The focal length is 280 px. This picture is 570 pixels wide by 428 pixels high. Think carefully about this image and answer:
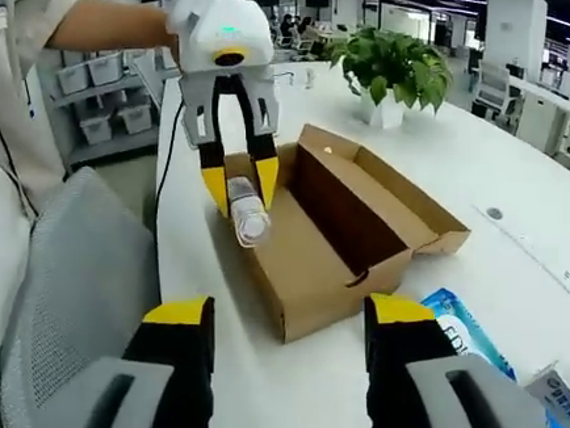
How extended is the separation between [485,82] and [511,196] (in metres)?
3.002

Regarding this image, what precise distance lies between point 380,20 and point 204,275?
6764 millimetres

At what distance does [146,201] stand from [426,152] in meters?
1.800

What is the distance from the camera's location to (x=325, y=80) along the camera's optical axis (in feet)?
4.101

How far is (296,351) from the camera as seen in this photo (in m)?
0.284

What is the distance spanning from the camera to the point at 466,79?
11.753ft

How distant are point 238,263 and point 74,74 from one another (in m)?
2.444

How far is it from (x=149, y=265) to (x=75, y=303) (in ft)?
0.559

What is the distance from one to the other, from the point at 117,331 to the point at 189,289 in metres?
0.118

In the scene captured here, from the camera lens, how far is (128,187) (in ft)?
6.417

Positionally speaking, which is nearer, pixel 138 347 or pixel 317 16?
pixel 138 347

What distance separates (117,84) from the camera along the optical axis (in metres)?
1.889

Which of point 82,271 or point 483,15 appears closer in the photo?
point 82,271

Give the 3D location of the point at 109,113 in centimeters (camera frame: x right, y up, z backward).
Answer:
(-171.1, 91.3, -215.4)

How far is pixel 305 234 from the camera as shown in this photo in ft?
1.407

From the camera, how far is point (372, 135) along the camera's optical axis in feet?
2.368

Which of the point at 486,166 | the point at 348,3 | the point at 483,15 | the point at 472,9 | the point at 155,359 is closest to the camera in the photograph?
the point at 155,359

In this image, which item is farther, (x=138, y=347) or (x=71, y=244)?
(x=71, y=244)

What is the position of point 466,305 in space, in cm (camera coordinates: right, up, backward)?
(24.6, -13.4, -30.5)

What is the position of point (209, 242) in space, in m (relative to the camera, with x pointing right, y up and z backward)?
(-0.117, -0.045, -0.418)

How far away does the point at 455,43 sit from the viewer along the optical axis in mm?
4352

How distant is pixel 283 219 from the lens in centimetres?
45.7

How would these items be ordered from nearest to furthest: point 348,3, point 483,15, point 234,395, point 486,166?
1. point 234,395
2. point 486,166
3. point 483,15
4. point 348,3
